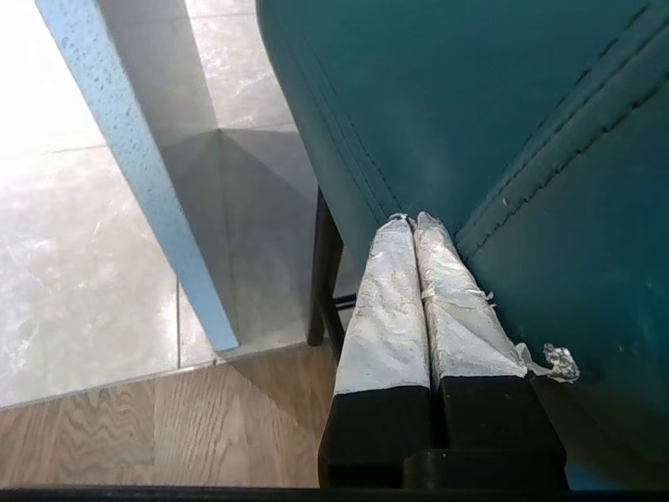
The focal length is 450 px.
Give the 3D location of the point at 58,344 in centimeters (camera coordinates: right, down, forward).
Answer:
(-47.7, 16.2, 82.5)

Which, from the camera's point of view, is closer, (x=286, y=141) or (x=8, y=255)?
(x=8, y=255)

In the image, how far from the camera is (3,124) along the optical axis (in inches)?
46.95

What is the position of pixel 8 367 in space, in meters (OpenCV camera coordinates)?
(-0.541, 0.194, 0.798)

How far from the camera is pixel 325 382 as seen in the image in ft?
2.630

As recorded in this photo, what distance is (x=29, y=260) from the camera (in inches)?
36.87

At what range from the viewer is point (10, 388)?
2.540ft

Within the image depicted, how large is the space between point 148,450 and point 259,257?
1.321ft

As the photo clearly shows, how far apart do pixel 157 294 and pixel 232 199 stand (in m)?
0.279

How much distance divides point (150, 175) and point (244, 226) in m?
0.549

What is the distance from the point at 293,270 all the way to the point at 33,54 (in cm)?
110.1

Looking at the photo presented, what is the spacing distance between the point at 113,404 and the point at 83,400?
0.048 metres

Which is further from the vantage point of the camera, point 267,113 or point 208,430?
point 267,113

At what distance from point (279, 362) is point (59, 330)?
0.394 m

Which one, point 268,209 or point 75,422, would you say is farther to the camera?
point 268,209

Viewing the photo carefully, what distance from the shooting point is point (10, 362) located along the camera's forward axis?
0.801 meters

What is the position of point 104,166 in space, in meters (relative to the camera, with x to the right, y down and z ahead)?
(-0.536, -0.197, 1.111)

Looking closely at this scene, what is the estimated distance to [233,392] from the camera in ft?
2.566

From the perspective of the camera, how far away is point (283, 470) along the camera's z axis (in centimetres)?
70.8

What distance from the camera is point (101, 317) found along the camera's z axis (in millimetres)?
862

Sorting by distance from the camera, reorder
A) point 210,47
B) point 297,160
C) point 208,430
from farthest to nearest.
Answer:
1. point 210,47
2. point 297,160
3. point 208,430

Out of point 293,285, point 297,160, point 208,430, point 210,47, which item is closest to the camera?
point 208,430

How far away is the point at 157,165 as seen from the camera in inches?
17.87
